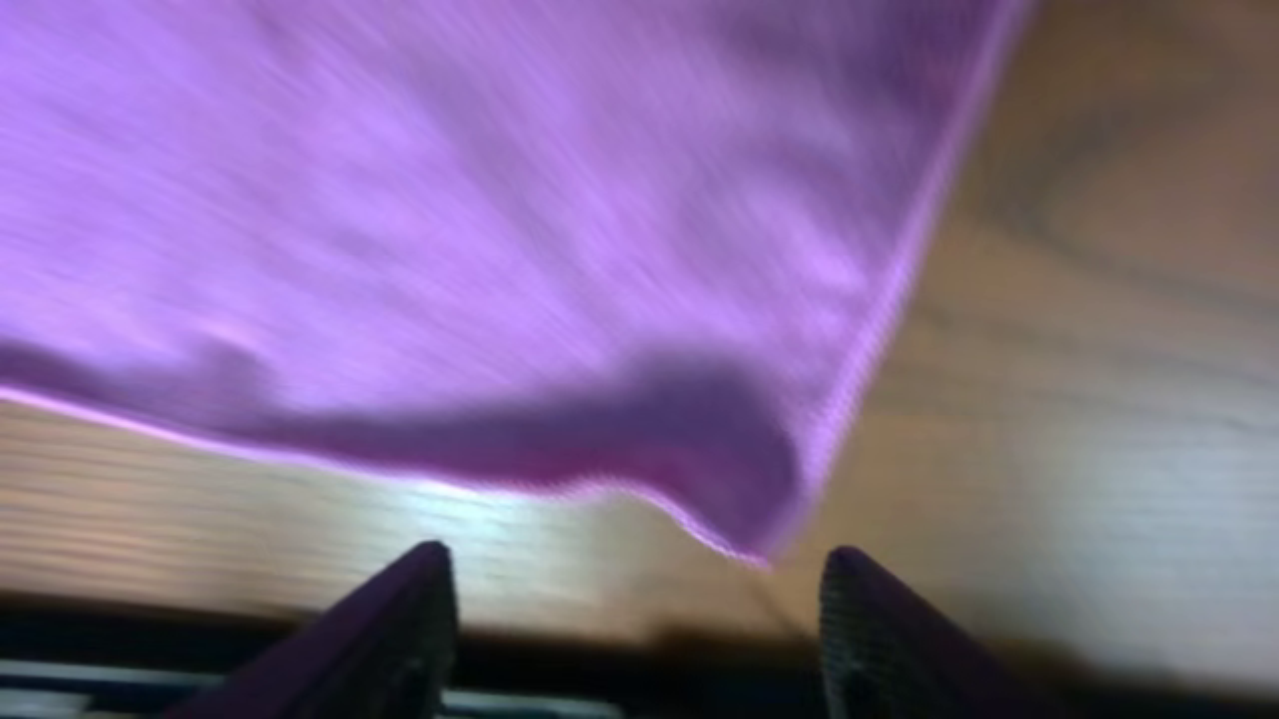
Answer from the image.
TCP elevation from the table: 91 millimeters
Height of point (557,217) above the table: 0 millimeters
